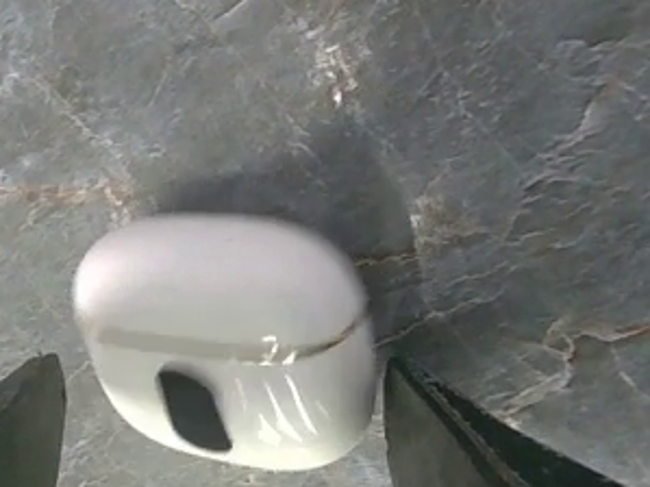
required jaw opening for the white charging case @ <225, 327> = 49 mm
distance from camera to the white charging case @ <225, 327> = 135 mm
